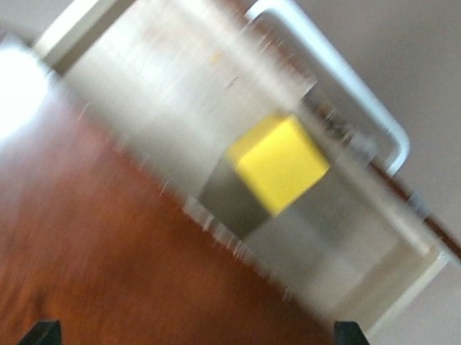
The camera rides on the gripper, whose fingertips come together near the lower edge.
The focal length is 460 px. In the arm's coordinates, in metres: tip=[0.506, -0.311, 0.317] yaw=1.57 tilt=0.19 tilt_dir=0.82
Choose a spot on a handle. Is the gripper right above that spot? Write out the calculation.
Handle: at (330, 68)
Spot straight below the gripper: (182, 221)
Offset right in the picture ≈ 0.115 m
Offset up in the picture ≈ 0.085 m
Picture right, in the arm's axes = (cos(yaw), sin(yaw)) = (cos(1.57), sin(1.57)) = (0.001, 1.000)
Picture up, in the arm's axes = (-sin(yaw), cos(yaw)) = (-1.000, 0.001)
Move = offset right × picture right + offset up × picture up = 0.115 × (0.001, 1.000) + 0.085 × (-1.000, 0.001) = (-0.085, 0.115) m
Goal = tip + move = (0.506, -0.311) + (-0.085, 0.115) = (0.421, -0.196) m
Distance to move = √((-0.085)² + 0.115²) = 0.143 m
Lined up (within 0.02 m)? 0.143 ≥ 0.02, so no
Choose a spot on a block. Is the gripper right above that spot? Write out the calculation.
Block: at (280, 164)
Spot straight below the gripper: (182, 221)
Offset right in the picture ≈ 0.072 m
Offset up in the picture ≈ 0.021 m
Picture right, in the arm's axes = (cos(yaw), sin(yaw)) = (cos(1.57), sin(1.57)) = (0.001, 1.000)
Picture up, in the arm's axes = (-sin(yaw), cos(yaw)) = (-1.000, 0.001)
Move = offset right × picture right + offset up × picture up = 0.072 × (0.001, 1.000) + 0.021 × (-1.000, 0.001) = (-0.021, 0.072) m
Goal = tip + move = (0.506, -0.311) + (-0.021, 0.072) = (0.485, -0.239) m
Distance to move = √((-0.021)² + 0.072²) = 0.075 m
Lined up (within 0.02 m)? 0.075 ≥ 0.02, so no
